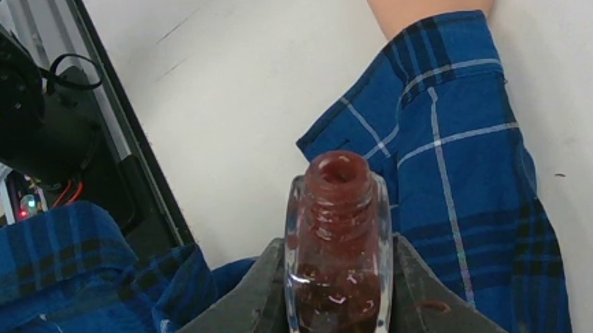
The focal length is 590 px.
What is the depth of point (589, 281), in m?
0.31
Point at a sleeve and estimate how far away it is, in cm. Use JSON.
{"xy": [422, 117], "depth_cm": 32.4}
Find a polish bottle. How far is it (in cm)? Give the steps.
Pixel: (337, 244)
Edges: (285, 264), (390, 264)
Size in pixels = 390 - 285 = 105 px
Actual size ≈ 2.1 cm
Depth = focal length · actual size / size in pixels = 590 · 2.1 / 105 = 11.8 cm
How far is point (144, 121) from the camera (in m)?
0.48
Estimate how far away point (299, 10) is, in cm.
46.8
